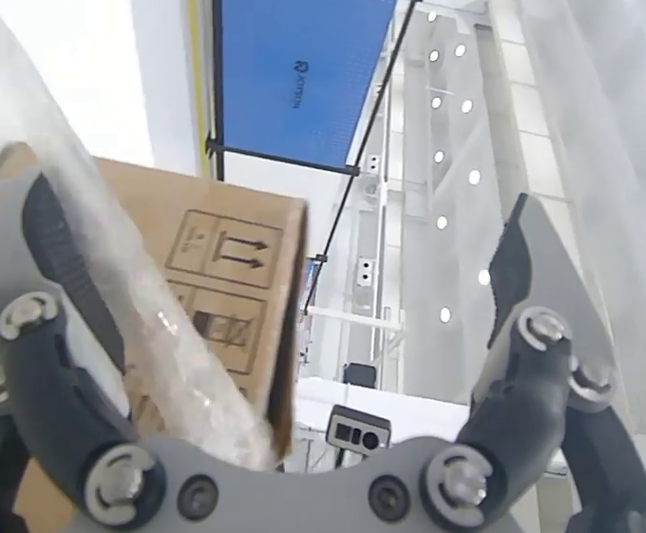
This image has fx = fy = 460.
Q: I'd like to know which is nearer the camera: point column 557, row 178 or point column 199, row 0. Return JSON.
A: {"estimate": "point column 199, row 0"}
Q: I'd like to know which is nearer the camera: point column 600, row 72 or point column 266, row 161. Return JSON.
A: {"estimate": "point column 266, row 161"}
Q: I'd like to know which is nearer the camera: point column 54, row 307 or point column 336, row 210. Return JSON.
A: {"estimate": "point column 54, row 307"}
Q: Give me the range from the camera to point column 505, row 274. Give it in metres. Return JSON.
A: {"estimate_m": 0.11}
